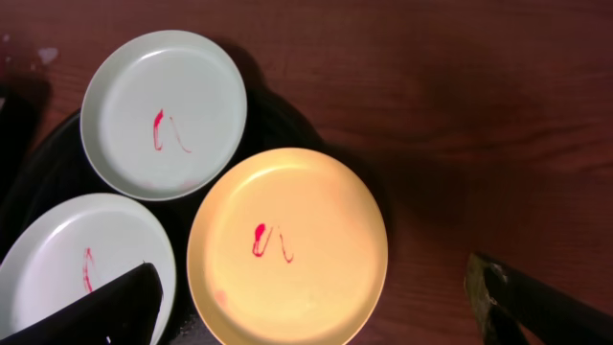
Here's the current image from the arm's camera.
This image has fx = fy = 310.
The point at (540,209) sits 0.29 m from the camera.
Comparing the point at (493,219) and the point at (73,31), the more distant object is the point at (73,31).
From the viewpoint of this photo, the point at (551,323) is 0.06 m away.
The scene depth at the point at (266,113) is 0.34 m.
Looking through the camera, the point at (118,180) is about 0.33 m away.
